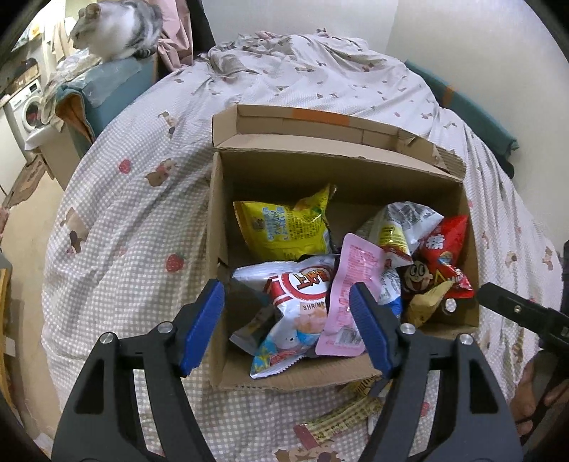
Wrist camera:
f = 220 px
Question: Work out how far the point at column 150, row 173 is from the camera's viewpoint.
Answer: 0.269 m.

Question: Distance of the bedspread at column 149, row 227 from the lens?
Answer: 0.252 m.

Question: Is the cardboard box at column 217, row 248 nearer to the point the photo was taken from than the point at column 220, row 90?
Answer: Yes.

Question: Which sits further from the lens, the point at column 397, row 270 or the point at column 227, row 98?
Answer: The point at column 227, row 98.

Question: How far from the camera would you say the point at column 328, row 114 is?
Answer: 0.316 m.

